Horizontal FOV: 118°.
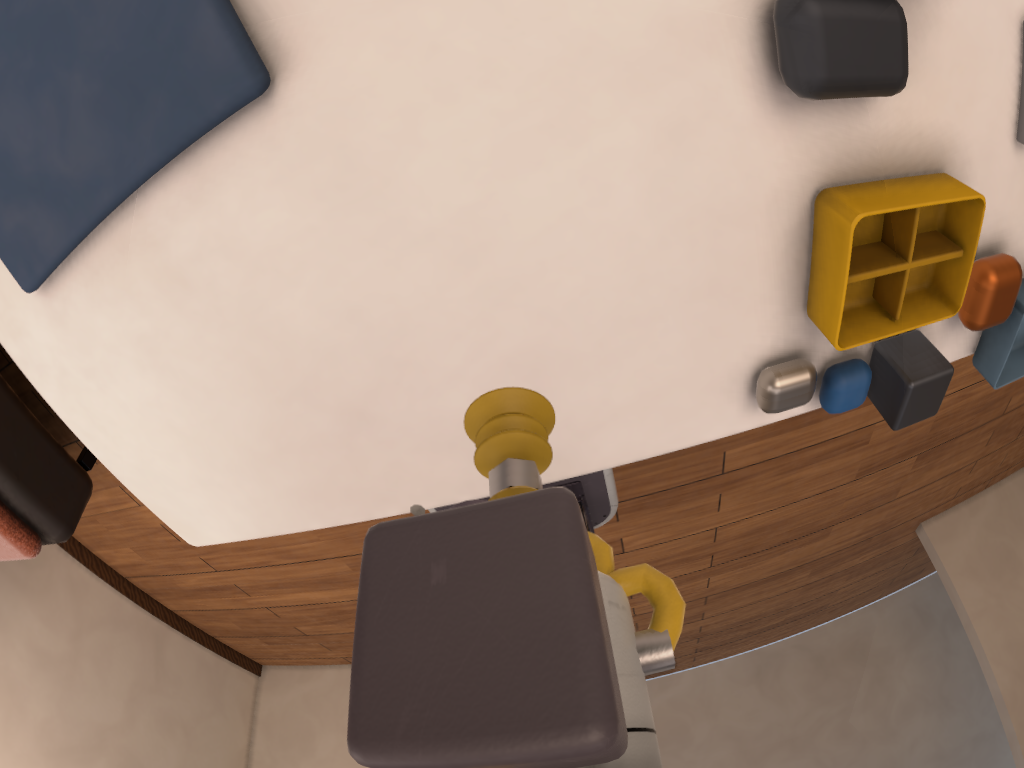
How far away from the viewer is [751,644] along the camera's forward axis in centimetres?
329.3

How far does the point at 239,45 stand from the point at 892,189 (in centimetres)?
36.1

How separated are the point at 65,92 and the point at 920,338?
601 millimetres

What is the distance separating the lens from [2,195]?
17.4 cm

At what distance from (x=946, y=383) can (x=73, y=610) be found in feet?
9.98

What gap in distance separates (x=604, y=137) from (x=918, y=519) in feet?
11.00

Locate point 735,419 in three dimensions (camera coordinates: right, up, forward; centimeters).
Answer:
(17.9, -2.8, 37.2)

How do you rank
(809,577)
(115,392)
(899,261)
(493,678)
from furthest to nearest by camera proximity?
(809,577)
(115,392)
(899,261)
(493,678)

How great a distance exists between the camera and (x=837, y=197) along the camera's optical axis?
232mm

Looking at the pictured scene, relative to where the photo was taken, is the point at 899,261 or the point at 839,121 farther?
the point at 899,261

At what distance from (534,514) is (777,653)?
4555 millimetres

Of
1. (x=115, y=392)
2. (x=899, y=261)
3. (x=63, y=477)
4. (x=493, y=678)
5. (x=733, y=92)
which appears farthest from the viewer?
(x=63, y=477)

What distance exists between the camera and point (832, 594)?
283.8 cm

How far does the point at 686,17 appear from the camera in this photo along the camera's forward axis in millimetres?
185

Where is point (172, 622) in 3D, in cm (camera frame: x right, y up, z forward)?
(-199.8, -140.4, 222.5)

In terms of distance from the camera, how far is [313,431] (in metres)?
0.34

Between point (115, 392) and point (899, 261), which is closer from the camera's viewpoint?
point (899, 261)

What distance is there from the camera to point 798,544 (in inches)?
84.97

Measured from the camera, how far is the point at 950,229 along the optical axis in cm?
24.7

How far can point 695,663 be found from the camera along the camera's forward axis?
3.39 metres

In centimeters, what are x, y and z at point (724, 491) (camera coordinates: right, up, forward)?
(80.3, -40.6, 173.9)

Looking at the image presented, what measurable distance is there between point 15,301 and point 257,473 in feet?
0.82

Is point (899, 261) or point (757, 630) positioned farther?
point (757, 630)
